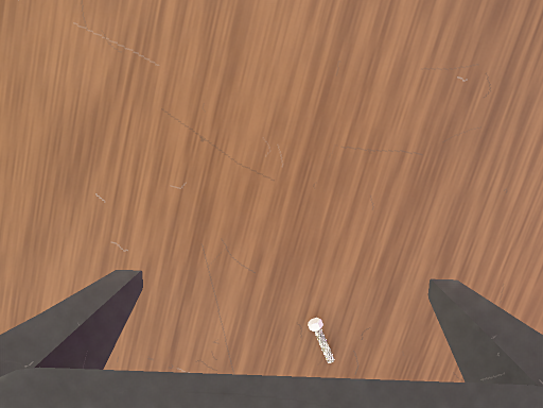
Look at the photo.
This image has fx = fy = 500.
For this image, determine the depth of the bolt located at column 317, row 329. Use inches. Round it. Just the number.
7
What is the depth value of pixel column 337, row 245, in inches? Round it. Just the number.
7
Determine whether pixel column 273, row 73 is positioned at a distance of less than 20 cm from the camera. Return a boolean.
True
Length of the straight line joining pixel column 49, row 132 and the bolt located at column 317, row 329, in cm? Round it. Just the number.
12
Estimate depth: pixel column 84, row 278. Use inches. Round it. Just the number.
7
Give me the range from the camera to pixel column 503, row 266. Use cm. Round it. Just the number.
18
